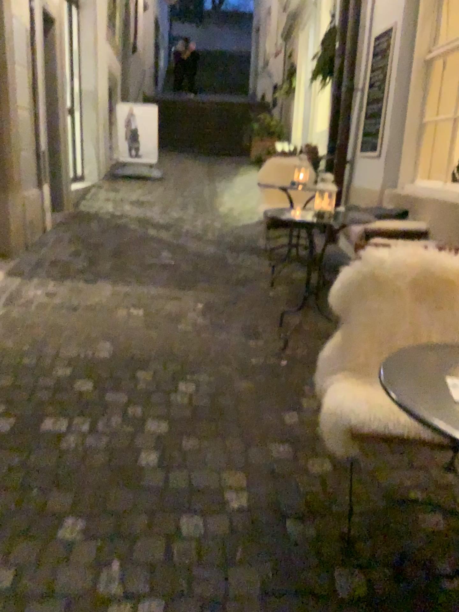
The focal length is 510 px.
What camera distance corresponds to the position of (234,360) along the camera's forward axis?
2.72m

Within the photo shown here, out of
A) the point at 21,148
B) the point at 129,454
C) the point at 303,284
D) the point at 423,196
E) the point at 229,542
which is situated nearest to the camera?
the point at 229,542

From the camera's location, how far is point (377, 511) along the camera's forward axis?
1755 mm

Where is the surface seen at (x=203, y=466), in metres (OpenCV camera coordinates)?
(-0.10, 0.63, 1.93)

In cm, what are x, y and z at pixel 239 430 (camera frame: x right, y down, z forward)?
(4, 55, 215)

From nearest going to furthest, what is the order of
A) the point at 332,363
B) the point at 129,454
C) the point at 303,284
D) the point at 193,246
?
the point at 332,363 < the point at 129,454 < the point at 303,284 < the point at 193,246

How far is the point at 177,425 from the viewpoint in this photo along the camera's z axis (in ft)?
7.04

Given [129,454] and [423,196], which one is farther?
[423,196]

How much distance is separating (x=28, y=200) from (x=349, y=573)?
3597mm

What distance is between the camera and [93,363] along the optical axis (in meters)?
2.55

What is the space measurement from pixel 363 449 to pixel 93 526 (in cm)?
97

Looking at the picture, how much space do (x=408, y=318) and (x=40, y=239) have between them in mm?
3558

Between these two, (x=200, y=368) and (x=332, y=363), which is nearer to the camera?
(x=332, y=363)

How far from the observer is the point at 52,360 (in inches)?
99.6

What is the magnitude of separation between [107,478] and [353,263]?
1.15 m

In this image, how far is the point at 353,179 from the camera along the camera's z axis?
16.1 feet

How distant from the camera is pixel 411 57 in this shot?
12.4 ft

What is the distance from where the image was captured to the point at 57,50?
4.80 metres

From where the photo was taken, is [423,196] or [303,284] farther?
[423,196]

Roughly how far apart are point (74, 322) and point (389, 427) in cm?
206

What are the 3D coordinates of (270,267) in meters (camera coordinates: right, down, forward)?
(0.34, -0.26, 4.21)

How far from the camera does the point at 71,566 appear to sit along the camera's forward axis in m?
1.48

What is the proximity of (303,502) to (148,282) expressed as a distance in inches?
88.6
